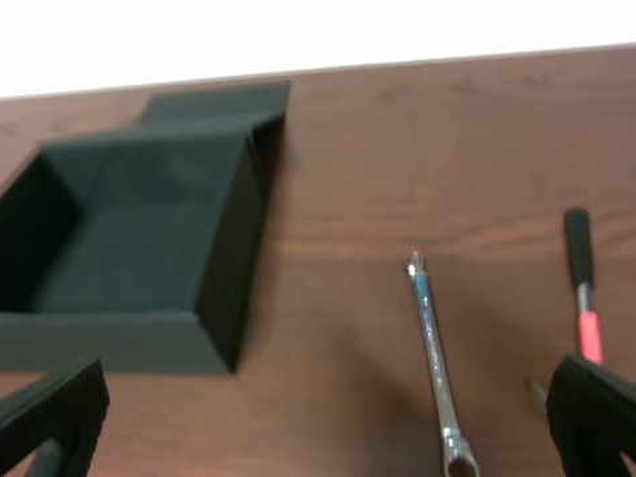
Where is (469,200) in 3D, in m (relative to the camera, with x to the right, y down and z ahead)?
(0.135, -0.034, 0.385)

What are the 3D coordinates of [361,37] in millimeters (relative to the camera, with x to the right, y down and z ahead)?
(54, -253, 539)

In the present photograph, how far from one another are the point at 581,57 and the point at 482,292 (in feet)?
1.262

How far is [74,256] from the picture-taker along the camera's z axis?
1.306 feet

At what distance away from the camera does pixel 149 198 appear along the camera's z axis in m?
0.420

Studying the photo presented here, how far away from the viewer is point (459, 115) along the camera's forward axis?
1.557ft

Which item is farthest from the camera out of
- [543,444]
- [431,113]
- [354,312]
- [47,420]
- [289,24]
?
[289,24]

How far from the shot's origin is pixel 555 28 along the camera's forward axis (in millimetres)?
514

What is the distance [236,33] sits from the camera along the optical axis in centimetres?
54.9

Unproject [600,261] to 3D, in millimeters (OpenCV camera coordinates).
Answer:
(212, 17, 324)

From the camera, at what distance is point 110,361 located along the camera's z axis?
0.931 ft

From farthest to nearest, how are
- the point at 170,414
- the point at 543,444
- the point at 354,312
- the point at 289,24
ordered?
the point at 289,24
the point at 354,312
the point at 170,414
the point at 543,444

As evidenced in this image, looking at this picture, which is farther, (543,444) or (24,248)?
(24,248)

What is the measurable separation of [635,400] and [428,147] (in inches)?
15.62

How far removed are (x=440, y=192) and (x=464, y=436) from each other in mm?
215

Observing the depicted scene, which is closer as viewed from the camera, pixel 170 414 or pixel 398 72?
pixel 170 414

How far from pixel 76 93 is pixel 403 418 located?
66.2cm

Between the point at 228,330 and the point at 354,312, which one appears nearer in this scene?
the point at 228,330

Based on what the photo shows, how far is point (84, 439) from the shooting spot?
0.084 metres

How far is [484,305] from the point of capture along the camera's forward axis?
31.2 cm

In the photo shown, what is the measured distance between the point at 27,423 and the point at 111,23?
0.619 meters

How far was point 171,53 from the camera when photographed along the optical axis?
57.7 centimetres

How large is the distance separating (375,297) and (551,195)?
0.187 m
